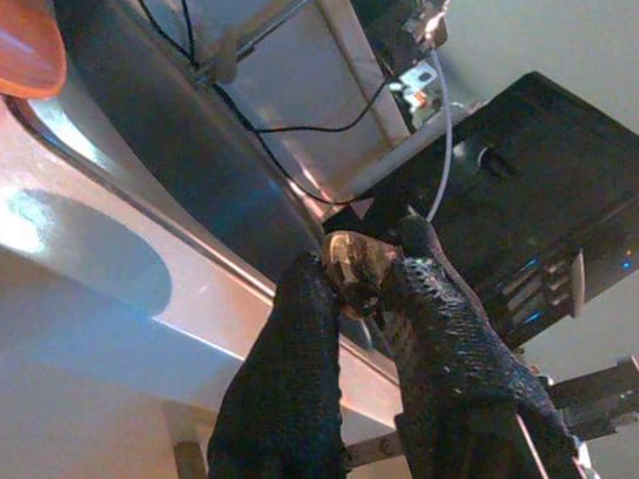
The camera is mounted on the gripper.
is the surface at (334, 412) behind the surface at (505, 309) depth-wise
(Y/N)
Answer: N
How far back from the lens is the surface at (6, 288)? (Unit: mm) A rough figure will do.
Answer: 136
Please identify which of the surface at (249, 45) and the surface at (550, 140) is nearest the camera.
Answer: surface at (249, 45)
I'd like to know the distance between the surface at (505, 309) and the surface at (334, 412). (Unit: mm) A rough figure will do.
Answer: 704
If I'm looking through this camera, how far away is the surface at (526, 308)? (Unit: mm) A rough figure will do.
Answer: 735
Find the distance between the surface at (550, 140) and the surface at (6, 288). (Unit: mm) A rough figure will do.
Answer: 702
